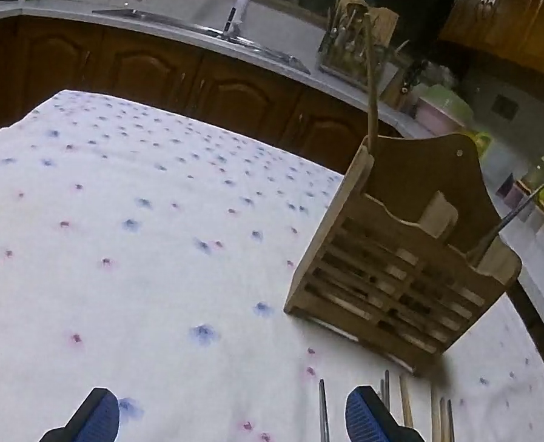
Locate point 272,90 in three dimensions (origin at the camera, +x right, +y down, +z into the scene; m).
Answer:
(0.008, -0.448, 1.230)

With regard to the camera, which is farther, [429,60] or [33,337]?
[429,60]

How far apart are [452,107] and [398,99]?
0.27 metres

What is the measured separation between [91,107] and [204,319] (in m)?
0.38

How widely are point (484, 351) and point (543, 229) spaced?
0.77m

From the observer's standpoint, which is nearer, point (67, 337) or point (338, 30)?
point (67, 337)

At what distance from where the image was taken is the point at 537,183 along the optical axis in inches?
42.73

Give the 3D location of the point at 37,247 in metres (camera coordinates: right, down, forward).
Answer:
(-0.169, 0.013, 0.234)

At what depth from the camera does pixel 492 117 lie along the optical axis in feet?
5.04

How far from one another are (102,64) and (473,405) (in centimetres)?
135.5

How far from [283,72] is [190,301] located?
1094 mm

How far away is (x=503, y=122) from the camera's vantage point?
1.46 meters

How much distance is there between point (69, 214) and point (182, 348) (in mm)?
151

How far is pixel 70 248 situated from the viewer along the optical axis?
24.8 cm

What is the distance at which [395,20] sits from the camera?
148.7 cm

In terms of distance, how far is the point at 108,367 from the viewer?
0.19 metres

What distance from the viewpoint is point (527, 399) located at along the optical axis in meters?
0.34

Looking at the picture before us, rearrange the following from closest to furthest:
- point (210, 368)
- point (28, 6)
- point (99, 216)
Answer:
point (210, 368) < point (99, 216) < point (28, 6)

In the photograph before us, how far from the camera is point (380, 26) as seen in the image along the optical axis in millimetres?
1451

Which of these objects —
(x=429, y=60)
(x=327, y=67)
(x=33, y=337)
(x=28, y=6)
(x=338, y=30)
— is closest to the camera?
(x=33, y=337)

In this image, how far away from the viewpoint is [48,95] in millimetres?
1161

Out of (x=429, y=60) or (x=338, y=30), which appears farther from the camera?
(x=429, y=60)

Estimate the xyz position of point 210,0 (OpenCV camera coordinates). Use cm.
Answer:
(-24.4, -103.2, 150.1)
